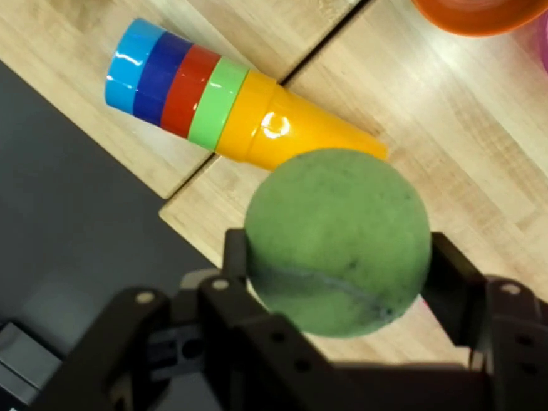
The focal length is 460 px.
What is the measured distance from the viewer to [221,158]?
52.4cm

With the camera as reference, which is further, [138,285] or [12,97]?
[138,285]

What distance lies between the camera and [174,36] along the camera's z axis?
409mm

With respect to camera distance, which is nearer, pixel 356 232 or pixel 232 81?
pixel 356 232

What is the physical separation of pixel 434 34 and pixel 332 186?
0.334 m

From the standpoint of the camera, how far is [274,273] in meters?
0.147

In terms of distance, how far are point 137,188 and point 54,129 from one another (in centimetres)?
38.6

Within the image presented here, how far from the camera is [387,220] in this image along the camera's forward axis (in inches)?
5.74

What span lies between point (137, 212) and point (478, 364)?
184.0 centimetres

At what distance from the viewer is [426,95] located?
44.8cm

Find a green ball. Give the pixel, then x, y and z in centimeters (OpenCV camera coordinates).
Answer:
(337, 239), at (1.9, 1.1, 14.3)

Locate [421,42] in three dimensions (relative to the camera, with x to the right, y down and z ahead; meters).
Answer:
(0.134, -0.149, 0.426)

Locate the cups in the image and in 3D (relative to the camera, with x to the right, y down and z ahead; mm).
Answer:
(232, 108), at (-37, -85, 403)

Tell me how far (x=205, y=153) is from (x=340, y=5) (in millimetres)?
211

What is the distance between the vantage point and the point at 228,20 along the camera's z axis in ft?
1.472

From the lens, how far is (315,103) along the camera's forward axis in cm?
47.2

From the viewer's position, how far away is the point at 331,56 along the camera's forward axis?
44.7 cm

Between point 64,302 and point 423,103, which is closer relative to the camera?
point 423,103

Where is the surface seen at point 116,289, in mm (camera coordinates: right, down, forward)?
(-722, 387, 2075)
